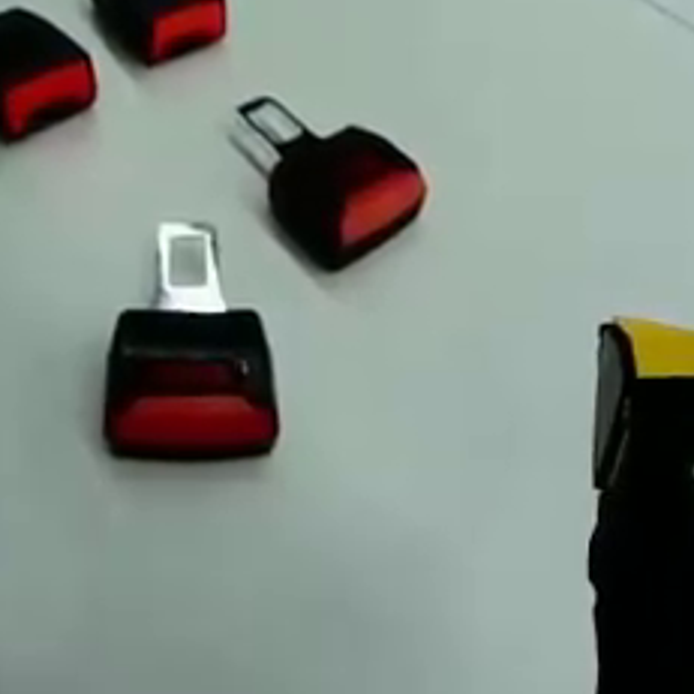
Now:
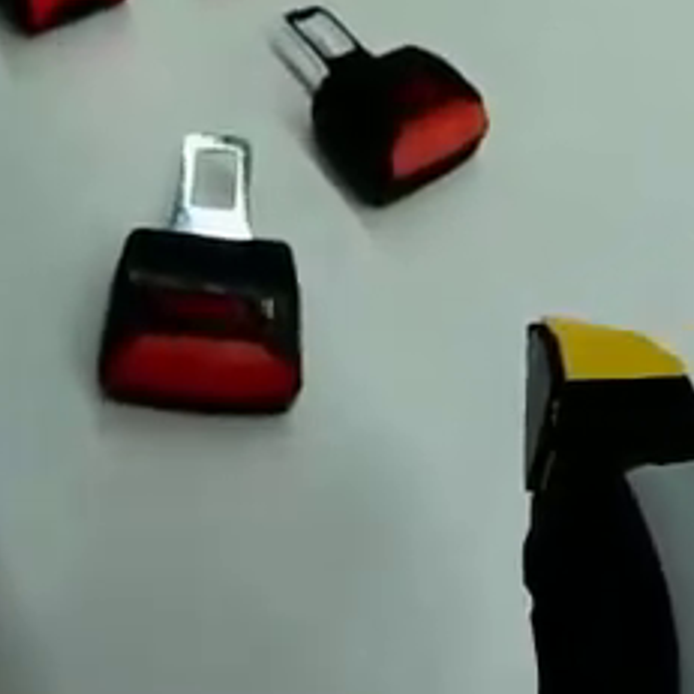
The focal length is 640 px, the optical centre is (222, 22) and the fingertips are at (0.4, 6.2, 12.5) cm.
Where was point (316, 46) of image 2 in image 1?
[267, 134]
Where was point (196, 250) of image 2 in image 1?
[179, 324]
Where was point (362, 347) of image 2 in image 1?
[329, 396]
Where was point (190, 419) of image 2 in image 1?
[186, 466]
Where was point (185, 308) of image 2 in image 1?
[173, 373]
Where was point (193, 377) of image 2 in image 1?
[185, 429]
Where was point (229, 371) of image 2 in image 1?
[216, 421]
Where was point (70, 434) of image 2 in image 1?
[83, 490]
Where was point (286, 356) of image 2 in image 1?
[264, 406]
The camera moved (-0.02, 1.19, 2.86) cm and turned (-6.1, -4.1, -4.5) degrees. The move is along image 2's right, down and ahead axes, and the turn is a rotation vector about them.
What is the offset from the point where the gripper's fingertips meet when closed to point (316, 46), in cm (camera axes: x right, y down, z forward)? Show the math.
Match in image 1: (267, 134)
Lens distortion: too large to triangulate
Estimated depth: about 25.1 cm
Right of the camera = (x - centre x) * depth / focal length = (316 - 222) * 25.1 / 640 = 3.7 cm
Down from the camera = (y - centre y) * depth / focal length = (46 - 22) * 25.1 / 640 = 0.9 cm
From the fingertips = (right, down, depth) - fingertips = (3.7, 0.9, 25.1) - (0.4, 6.2, 12.5) = (3.3, -5.3, 12.6) cm
Is that point where the fingertips would close? no
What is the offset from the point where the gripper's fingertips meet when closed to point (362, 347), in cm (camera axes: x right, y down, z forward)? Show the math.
Match in image 1: (329, 396)
Lens distortion: too large to triangulate
Estimated depth: about 16.8 cm
Right of the camera: about 4.1 cm
Down from the camera: about 9.5 cm
From the fingertips = (right, down, depth) - fingertips = (4.1, 9.5, 16.8) - (0.4, 6.2, 12.5) = (3.7, 3.3, 4.3) cm
Is that point where the fingertips would close? no
